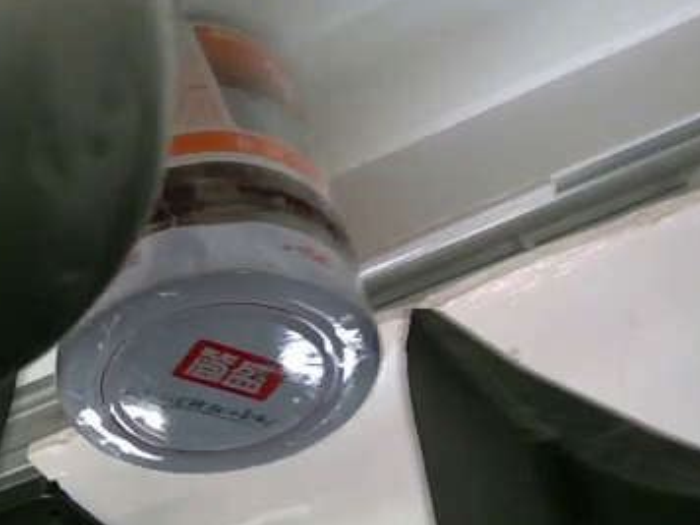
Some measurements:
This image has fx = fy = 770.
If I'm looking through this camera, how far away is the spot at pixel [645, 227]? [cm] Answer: 28.3
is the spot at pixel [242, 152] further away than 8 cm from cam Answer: Yes.
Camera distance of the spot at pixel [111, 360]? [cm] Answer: 13.4
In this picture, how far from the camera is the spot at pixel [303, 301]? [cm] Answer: 13.4
